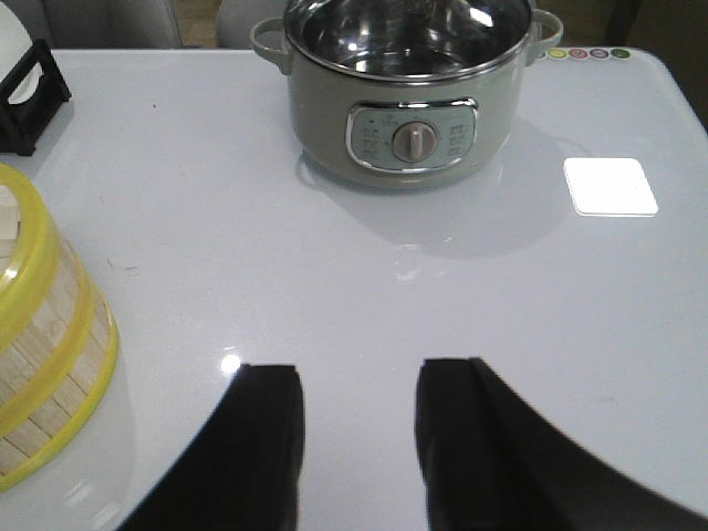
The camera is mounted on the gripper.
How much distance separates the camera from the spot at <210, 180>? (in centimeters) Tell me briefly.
Roughly 59.0 cm.

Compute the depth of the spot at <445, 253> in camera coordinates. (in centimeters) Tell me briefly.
That's 51.7 cm.

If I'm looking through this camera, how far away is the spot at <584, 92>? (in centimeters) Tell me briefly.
Approximately 68.2 cm.

